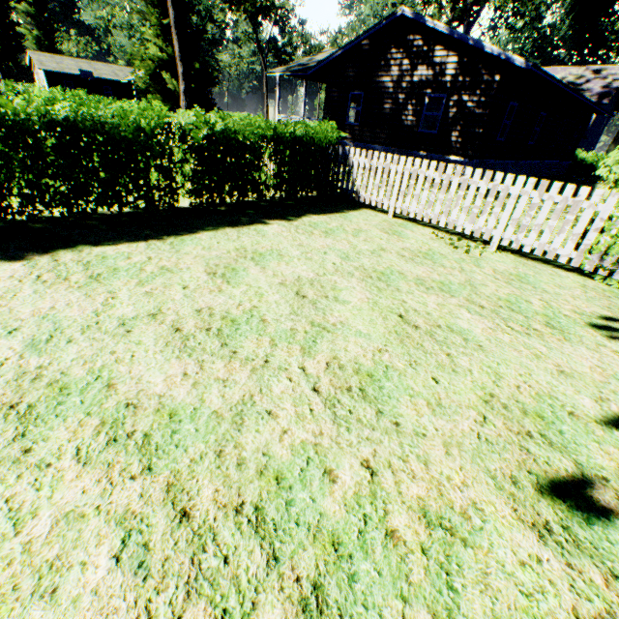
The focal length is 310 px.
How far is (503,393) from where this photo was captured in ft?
8.97

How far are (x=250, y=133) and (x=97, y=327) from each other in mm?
5196

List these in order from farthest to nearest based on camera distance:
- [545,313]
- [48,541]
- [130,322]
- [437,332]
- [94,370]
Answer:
1. [545,313]
2. [437,332]
3. [130,322]
4. [94,370]
5. [48,541]

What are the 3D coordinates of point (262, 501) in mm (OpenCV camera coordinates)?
(-269, 1103, 1777)

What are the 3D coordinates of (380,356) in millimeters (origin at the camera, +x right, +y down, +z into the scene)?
(692, 457, 3014)

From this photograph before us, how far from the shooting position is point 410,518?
1.77 m

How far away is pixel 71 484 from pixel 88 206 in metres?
4.85

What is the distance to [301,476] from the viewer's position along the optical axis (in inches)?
75.7

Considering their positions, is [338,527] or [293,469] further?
[293,469]

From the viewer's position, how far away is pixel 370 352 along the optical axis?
10.0ft

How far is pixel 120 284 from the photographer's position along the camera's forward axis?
12.2 feet

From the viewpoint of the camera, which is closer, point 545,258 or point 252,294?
point 252,294

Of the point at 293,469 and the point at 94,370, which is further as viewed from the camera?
the point at 94,370

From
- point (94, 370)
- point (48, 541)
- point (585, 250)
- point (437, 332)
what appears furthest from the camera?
point (585, 250)

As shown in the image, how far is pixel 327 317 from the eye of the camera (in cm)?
352

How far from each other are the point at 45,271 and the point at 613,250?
820 cm

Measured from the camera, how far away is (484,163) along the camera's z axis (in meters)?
15.7

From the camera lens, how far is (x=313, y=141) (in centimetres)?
841

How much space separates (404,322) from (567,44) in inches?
4193

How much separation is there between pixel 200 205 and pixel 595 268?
793cm

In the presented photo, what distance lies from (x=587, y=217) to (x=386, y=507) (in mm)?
5897

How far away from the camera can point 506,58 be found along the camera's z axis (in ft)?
39.5

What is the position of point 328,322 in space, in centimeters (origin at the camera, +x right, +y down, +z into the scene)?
(21, 15, 344)
